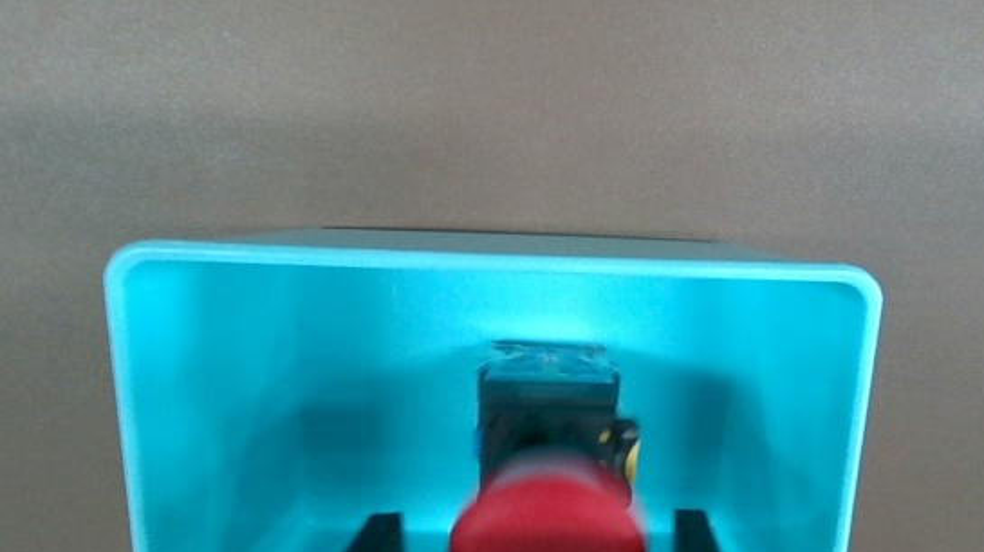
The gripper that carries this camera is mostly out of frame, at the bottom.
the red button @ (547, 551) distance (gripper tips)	41 mm.
